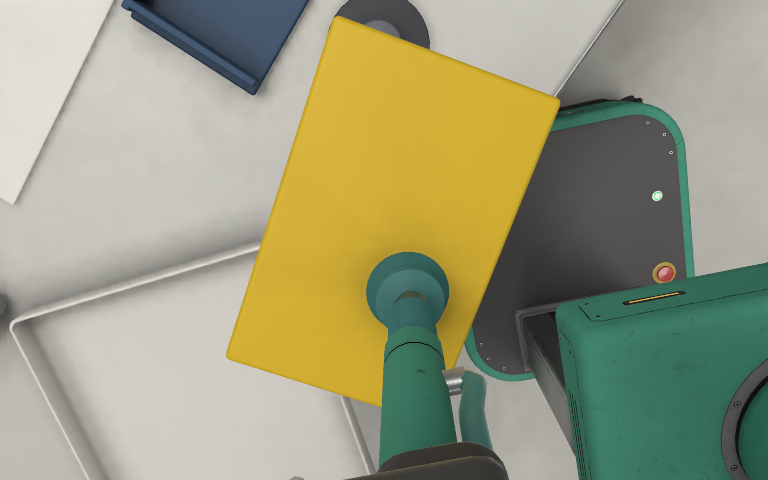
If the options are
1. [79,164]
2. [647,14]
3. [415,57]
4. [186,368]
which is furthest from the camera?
[647,14]

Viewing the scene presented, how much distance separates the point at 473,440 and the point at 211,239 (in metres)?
0.555

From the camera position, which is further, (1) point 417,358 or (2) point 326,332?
(2) point 326,332

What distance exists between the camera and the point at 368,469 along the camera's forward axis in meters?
0.678

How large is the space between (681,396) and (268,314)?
0.401 meters

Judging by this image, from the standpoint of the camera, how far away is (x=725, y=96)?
1.359 m

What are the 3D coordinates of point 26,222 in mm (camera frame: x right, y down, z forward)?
(-389, -19, 633)

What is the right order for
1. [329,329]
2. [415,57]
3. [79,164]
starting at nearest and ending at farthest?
[415,57] < [329,329] < [79,164]

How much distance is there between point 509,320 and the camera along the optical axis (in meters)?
1.226

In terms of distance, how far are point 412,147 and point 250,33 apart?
42.0 cm

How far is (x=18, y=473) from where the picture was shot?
718 millimetres

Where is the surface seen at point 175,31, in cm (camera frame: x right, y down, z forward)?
(-19.6, -19.6, 54.8)

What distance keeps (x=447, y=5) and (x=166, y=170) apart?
13.25 inches

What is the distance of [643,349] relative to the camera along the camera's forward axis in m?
0.473

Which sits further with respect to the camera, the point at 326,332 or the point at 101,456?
the point at 101,456

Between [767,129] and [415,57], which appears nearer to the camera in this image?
[415,57]

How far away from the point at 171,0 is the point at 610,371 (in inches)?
20.77

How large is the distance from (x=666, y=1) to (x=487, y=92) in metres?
1.330

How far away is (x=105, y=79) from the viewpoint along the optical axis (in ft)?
1.948

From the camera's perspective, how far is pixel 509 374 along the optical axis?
1260mm

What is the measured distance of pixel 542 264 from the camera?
119.3 centimetres

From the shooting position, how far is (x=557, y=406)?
3.305ft

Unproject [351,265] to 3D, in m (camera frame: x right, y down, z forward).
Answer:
(-0.013, 0.010, 0.227)
